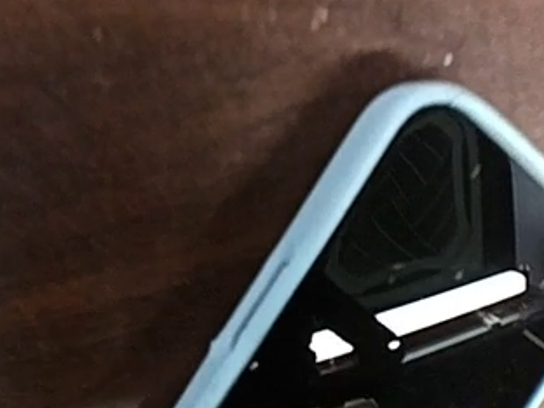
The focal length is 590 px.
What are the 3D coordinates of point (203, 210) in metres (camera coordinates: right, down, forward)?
(-0.012, 0.001, 0.106)

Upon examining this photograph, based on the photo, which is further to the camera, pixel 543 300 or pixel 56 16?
pixel 543 300

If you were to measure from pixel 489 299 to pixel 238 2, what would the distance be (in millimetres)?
77

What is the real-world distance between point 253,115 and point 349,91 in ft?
0.063

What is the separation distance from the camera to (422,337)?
0.366 feet

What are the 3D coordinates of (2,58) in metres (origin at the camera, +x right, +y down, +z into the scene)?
(-0.046, -0.025, 0.092)

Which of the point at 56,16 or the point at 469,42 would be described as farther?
the point at 469,42

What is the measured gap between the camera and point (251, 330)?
3.91 inches

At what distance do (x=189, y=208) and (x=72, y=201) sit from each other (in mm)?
21

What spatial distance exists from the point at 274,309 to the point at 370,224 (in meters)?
0.023

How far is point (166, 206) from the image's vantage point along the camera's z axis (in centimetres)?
10.4

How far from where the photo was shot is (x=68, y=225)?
10.0cm

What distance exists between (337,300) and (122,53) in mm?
58

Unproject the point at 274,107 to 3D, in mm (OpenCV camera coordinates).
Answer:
(0, -18, 106)

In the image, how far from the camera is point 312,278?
0.102m

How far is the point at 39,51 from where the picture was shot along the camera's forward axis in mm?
93

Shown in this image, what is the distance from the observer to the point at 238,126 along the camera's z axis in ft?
0.344

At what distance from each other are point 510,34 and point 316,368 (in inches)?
3.17

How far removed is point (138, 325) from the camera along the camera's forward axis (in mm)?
107

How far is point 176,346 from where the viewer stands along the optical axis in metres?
0.110
